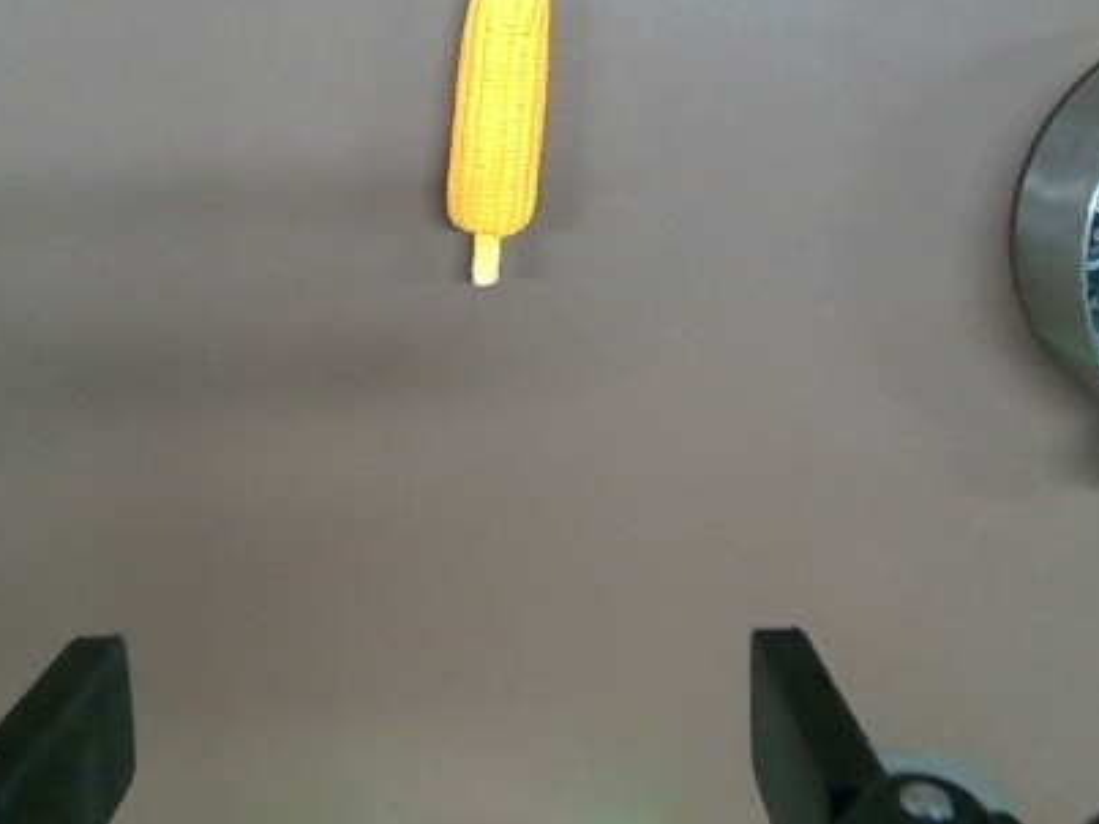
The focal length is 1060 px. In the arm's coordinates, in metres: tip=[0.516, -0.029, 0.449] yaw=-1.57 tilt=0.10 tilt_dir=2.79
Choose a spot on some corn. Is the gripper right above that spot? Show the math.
Corn: pixel (492, 162)
Going straight down, the gripper lands at: (513, 209)
Offset right in the picture ≈ -0.011 m
Offset up in the picture ≈ 0.026 m
Picture right, in the arm's axes = (cos(yaw), sin(yaw)) = (cos(-1.57), sin(-1.57)) = (0.001, -1.000)
Picture up, in the arm's axes = (-sin(yaw), cos(yaw)) = (1.000, 0.001)
Move = offset right · picture right + offset up · picture up = -0.011 · (0.001, -1.000) + 0.026 · (1.000, 0.001) = (0.026, 0.011) m
Target = tip + move = (0.516, -0.029) + (0.026, 0.011) = (0.542, -0.018) m
Length of the move = √(0.026² + 0.011²) = 0.028 m
Lined up (within 0.02 m)? 0.028 ≥ 0.02, so no
